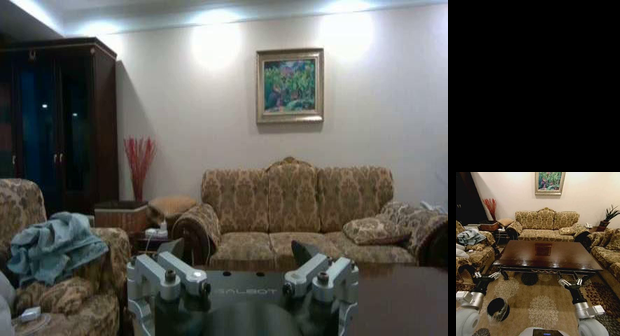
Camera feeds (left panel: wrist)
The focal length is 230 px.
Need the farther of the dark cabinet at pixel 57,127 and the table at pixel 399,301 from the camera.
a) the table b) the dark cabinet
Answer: b)
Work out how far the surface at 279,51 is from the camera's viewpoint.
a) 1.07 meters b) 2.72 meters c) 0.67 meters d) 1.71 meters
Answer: b)
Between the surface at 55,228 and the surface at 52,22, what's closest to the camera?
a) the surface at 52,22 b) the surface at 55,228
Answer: b)
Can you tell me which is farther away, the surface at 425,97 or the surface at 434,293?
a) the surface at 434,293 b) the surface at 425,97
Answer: b)
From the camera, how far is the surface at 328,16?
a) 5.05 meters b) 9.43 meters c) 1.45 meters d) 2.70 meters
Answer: d)
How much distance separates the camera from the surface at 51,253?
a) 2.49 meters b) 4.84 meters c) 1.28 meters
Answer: c)
